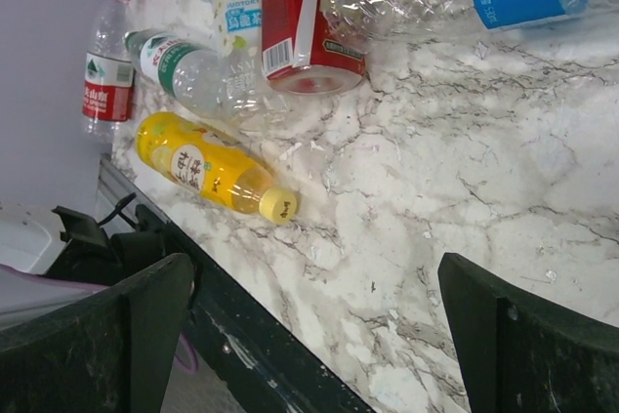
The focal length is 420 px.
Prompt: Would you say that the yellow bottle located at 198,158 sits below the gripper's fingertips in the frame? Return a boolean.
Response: False

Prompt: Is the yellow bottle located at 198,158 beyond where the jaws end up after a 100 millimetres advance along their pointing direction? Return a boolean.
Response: True

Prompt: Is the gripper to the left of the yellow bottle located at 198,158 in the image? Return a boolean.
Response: False

